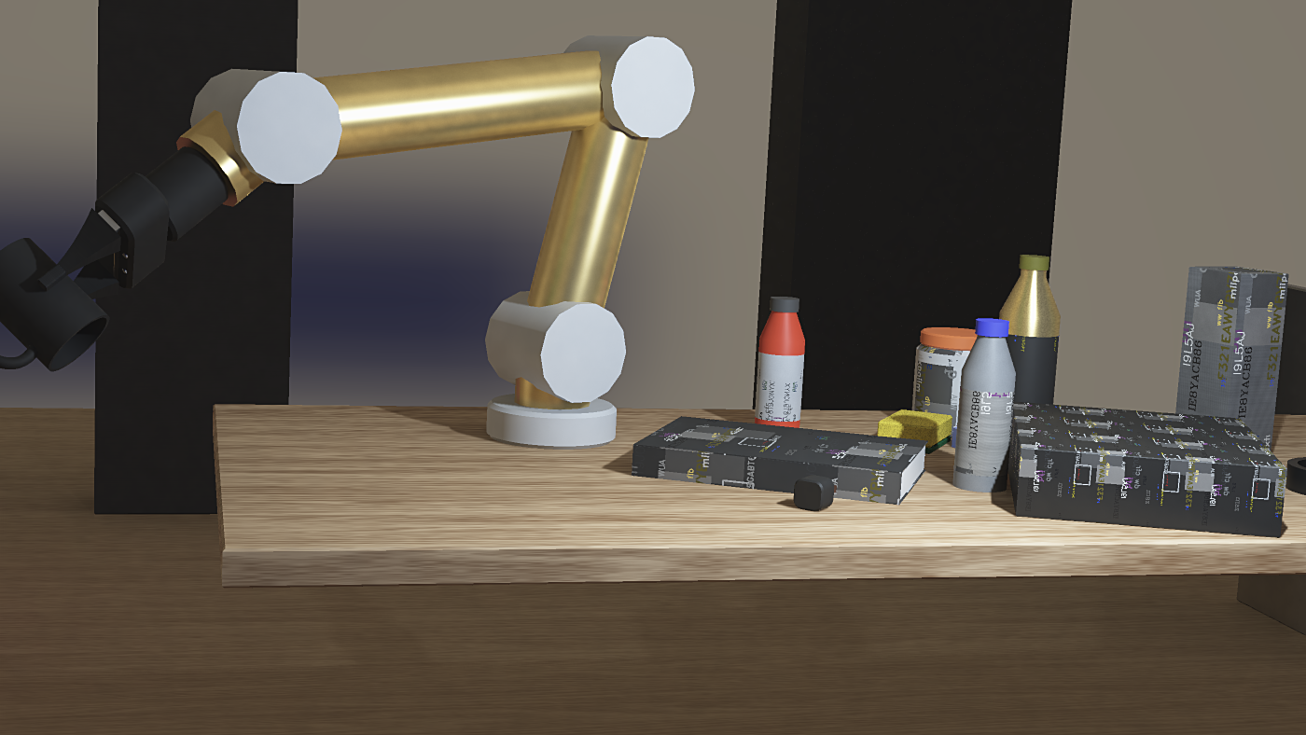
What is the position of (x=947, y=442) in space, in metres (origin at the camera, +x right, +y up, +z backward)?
(0.305, -0.078, -1.967)

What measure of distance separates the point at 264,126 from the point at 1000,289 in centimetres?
343.2

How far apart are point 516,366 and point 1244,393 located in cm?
73.6

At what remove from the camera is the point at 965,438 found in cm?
173.3

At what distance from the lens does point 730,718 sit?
3.32 metres

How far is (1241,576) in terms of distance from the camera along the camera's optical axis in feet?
14.05

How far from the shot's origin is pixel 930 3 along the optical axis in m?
4.67

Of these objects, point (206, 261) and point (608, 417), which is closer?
point (608, 417)

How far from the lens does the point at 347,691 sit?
132.14 inches

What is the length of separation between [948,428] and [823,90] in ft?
9.13

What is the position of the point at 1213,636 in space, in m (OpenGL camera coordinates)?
(1.181, -0.567, -3.998)

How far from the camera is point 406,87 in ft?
5.64

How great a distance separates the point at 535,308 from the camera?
72.60 inches

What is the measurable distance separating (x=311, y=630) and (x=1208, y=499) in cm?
241.8

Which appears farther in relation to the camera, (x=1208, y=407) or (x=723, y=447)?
(x=1208, y=407)

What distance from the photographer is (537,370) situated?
5.957 feet

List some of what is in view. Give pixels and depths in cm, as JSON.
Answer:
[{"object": "plug", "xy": [813, 492], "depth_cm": 161.3}, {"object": "sponge", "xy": [918, 427], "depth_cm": 190.4}]

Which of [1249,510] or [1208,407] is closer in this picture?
[1249,510]
